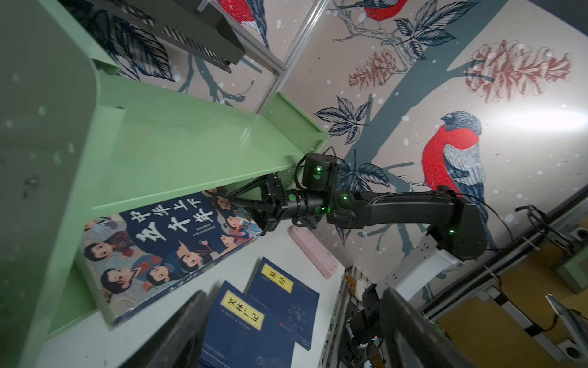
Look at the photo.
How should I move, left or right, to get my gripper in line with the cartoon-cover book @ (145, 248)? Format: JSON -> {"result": "left"}
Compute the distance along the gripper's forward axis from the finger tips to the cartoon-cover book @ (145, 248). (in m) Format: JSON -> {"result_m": 0.133}
